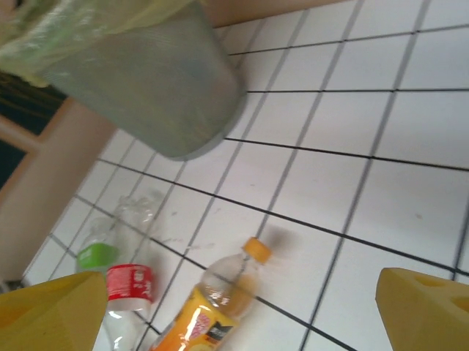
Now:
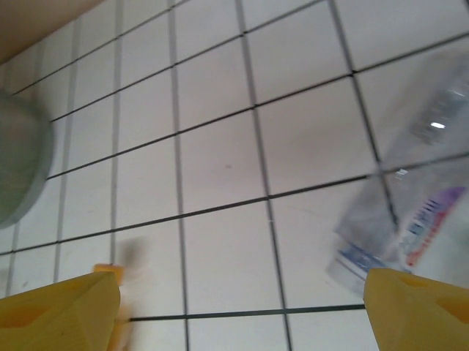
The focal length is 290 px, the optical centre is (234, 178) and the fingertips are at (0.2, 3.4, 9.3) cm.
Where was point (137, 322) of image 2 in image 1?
[261, 303]
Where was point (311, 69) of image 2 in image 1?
out of view
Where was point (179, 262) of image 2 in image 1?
[323, 274]
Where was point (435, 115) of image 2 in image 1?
out of view
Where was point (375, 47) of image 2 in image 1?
out of view
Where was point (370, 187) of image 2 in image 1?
out of view
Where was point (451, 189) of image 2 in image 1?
out of view
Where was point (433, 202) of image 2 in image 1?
out of view
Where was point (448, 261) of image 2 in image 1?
out of view
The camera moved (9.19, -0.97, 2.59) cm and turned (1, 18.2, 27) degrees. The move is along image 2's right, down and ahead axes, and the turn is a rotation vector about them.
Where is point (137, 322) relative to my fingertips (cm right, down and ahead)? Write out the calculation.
Same point in image 1: (261, 303)
Lens distortion: small
Corrected for the turn = (261, 303) rotated by (-1, -18.2, -27) degrees = (227, 303)
Parallax in x = 227 - 137 = 90 px
Pixels from centre = 227 - 234 = -7 px
Depth = (focal length * move right - pixels from centre * move ahead) / parallax = (290 * 9.19 - (-7) * 2.59) / 90 = (2665.1 - (-18.13)) / 90 = 2683.23 / 90 = 29.8 cm
Right of the camera: about -10.1 cm
Down from the camera: about 15.0 cm
From the fingertips = (right, down, depth) - fingertips = (-10.1, 15.0, 29.8) - (0.2, 3.4, 9.3) = (-10.3, 11.6, 20.5) cm
Between the fingers? no
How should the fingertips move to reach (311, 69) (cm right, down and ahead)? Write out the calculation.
Same point in image 1: out of view, so can't triangulate
Depth by eye: about 28.9 cm
Right of the camera = (x - centre x) * depth / focal length = (311 - 234) * 28.9 / 290 = 7.7 cm
Down from the camera = (y - centre y) * depth / focal length = (69 - 178) * 28.9 / 290 = -10.9 cm
From the fingertips = (right, down, depth) - fingertips = (7.7, -10.9, 28.9) - (0.2, 3.4, 9.3) = (7.5, -14.3, 19.6) cm
Between the fingers? no
